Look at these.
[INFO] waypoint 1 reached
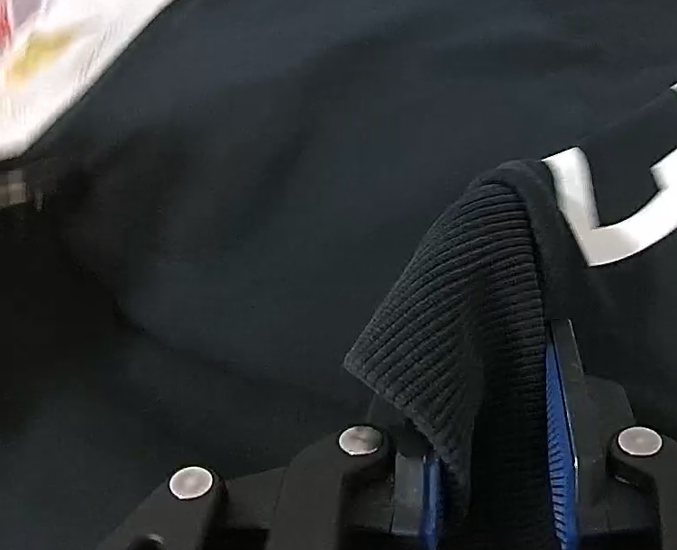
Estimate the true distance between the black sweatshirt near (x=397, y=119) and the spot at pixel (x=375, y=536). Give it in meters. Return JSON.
{"answer_m": 0.152}

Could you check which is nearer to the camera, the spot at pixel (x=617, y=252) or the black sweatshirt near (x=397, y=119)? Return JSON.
{"answer": "spot at pixel (x=617, y=252)"}

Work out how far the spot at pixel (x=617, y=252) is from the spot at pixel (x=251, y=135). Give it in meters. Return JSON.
{"answer_m": 0.134}

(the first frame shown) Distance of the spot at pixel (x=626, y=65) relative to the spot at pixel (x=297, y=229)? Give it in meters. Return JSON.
{"answer_m": 0.144}

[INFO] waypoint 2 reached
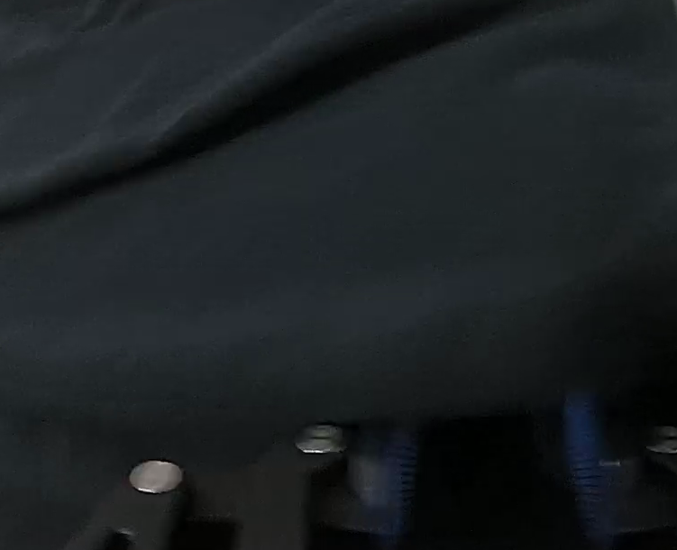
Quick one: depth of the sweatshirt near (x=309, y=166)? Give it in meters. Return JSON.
{"answer_m": 0.149}

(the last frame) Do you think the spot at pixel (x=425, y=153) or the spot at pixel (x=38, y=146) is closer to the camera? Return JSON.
{"answer": "spot at pixel (x=425, y=153)"}

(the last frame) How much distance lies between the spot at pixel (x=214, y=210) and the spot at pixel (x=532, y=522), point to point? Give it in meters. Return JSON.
{"answer_m": 0.109}

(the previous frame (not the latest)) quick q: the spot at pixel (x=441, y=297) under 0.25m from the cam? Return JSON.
{"answer": true}

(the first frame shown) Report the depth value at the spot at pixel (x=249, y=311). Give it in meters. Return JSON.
{"answer_m": 0.164}

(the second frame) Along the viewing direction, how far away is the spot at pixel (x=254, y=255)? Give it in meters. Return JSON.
{"answer_m": 0.136}

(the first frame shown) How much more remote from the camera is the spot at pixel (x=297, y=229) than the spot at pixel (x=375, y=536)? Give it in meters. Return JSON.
{"answer_m": 0.104}

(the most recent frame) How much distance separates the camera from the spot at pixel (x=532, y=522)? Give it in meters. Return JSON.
{"answer_m": 0.097}

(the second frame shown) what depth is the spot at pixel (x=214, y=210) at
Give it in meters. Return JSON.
{"answer_m": 0.149}

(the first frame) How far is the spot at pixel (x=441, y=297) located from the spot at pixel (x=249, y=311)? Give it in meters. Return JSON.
{"answer_m": 0.080}

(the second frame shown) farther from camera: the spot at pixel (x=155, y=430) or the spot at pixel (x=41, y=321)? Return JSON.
{"answer": "spot at pixel (x=41, y=321)"}

